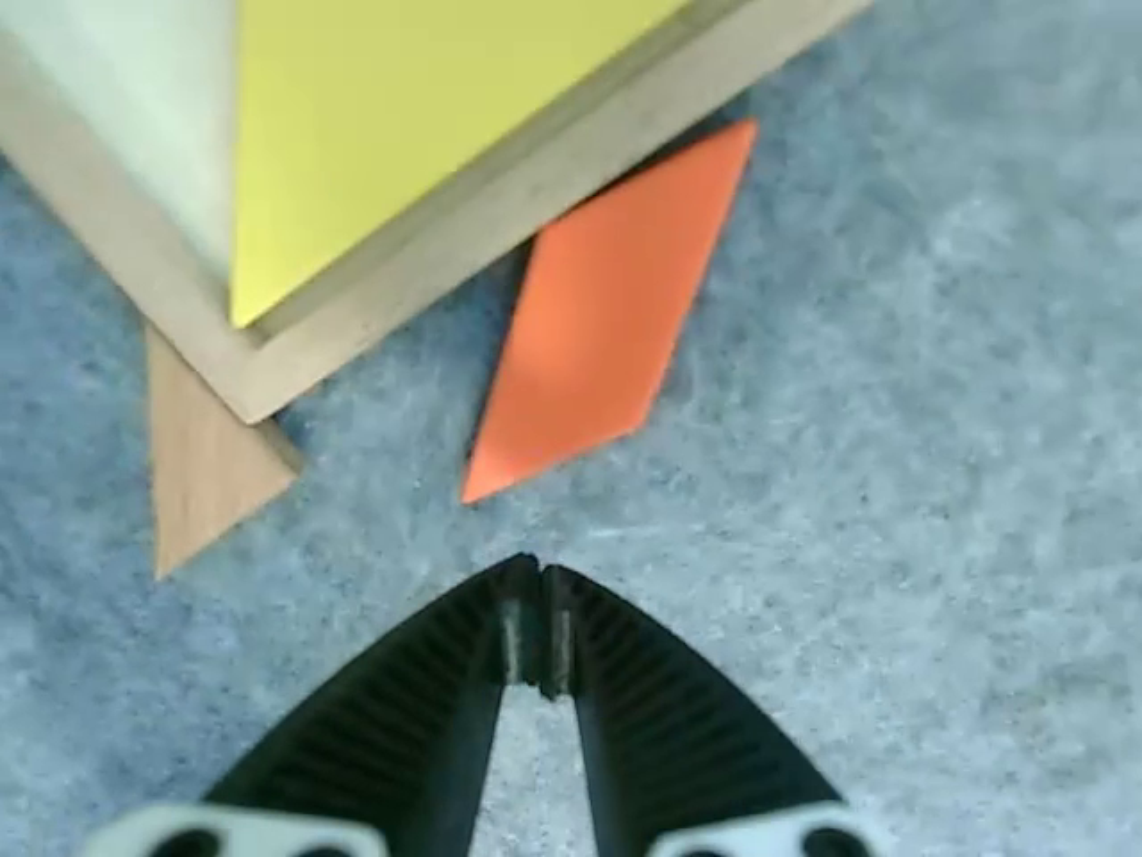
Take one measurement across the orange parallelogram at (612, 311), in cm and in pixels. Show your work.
Physical span ≈ 2.5 cm
Edge pixels: (524, 278), (677, 337)
Span in the image = √((677 - 524)² + (337 - 278)²) = 164 px
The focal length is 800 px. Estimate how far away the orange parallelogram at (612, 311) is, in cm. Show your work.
Depth = focal length · physical span / span in the image = 800 · 2.5 / 164 = 12.2 cm
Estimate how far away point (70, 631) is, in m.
0.16
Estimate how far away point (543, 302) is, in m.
0.12
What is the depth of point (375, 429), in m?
0.14
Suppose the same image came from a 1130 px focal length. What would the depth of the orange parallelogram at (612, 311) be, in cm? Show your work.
Depth = focal length · physical span / span in the image = 1130 · 2.5 / 164 = 17.2 cm
